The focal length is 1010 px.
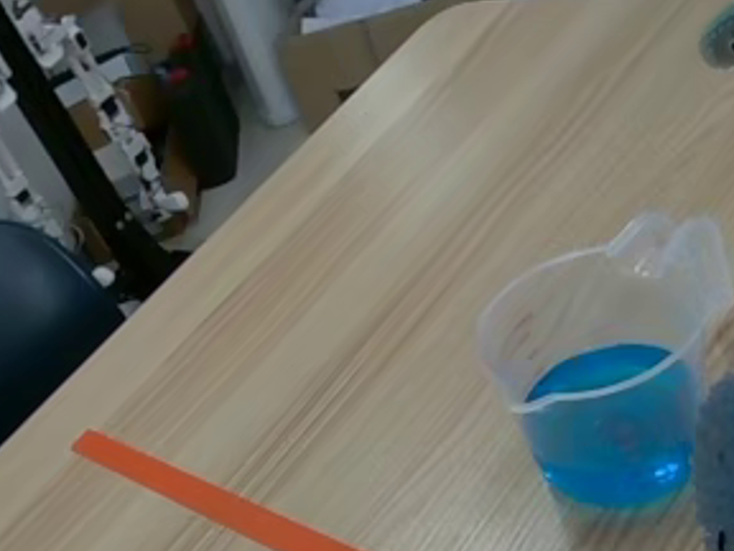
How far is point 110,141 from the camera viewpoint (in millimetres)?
2193

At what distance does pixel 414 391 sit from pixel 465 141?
258mm

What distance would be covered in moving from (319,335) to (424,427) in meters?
0.12

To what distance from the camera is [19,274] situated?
0.80 metres

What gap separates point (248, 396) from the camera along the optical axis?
2.040ft

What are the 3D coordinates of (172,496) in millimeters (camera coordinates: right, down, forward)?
(-114, 129, 571)

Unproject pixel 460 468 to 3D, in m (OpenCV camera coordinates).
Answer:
(0.047, 0.099, 0.516)

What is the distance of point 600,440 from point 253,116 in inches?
94.45

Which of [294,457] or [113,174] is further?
[113,174]

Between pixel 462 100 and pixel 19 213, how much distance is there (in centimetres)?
136.7

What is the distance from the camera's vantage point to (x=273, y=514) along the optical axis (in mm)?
532

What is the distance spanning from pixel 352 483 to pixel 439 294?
152mm

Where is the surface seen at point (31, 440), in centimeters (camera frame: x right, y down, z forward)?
(-23.2, 11.3, 66.5)

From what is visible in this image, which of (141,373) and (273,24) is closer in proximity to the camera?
(141,373)

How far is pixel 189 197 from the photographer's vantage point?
2368 mm

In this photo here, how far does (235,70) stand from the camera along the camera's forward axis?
9.083ft

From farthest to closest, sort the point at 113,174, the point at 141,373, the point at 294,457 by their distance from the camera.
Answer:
the point at 113,174
the point at 141,373
the point at 294,457

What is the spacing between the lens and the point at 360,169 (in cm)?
79.5

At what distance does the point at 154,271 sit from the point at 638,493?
6.077ft

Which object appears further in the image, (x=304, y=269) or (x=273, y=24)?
(x=273, y=24)

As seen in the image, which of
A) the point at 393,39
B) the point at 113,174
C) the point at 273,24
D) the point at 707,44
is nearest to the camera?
the point at 707,44

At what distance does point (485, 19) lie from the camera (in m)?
0.92

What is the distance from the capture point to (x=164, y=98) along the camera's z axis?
2.44m
